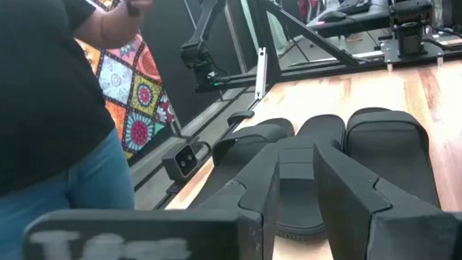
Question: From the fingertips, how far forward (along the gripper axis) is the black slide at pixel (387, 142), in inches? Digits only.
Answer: 8.7

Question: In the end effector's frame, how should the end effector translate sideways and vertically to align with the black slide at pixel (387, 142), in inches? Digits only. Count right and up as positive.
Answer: [5.3, -4.6]

